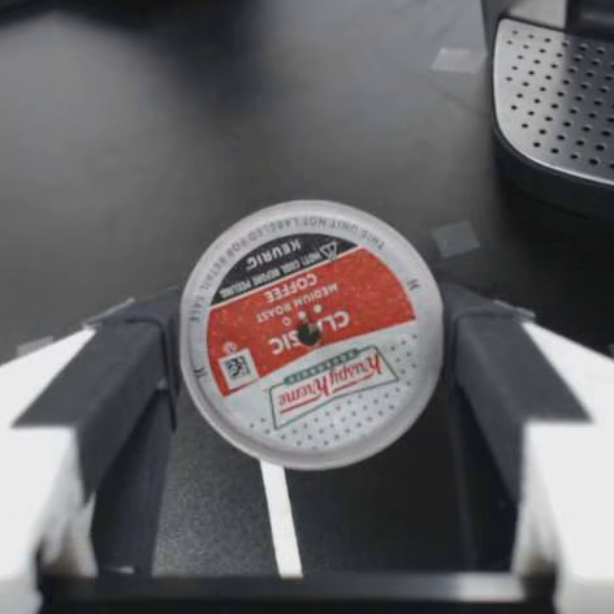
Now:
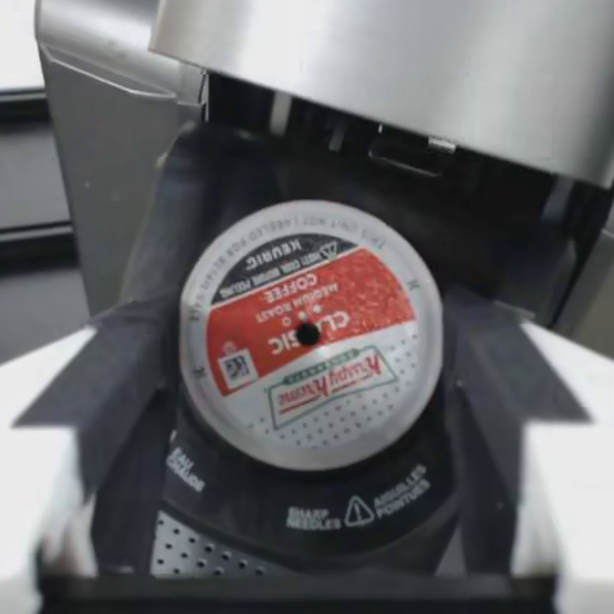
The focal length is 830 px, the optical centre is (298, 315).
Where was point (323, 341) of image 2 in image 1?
moved
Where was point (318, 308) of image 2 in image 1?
moved
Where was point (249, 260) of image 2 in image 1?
moved
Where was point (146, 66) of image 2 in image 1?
out of view
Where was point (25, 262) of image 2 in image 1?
out of view
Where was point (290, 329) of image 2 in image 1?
moved
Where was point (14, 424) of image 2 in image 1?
on the gripper
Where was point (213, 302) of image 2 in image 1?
moved
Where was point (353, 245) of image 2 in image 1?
moved
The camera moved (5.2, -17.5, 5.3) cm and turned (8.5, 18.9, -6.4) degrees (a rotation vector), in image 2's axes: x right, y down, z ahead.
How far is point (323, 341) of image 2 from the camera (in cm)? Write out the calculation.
Same point in image 1: it moved, so can't triangulate
Depth: about 12.1 cm
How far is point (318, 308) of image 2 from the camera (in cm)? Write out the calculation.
Same point in image 1: it moved, so can't triangulate
Depth: about 12.2 cm
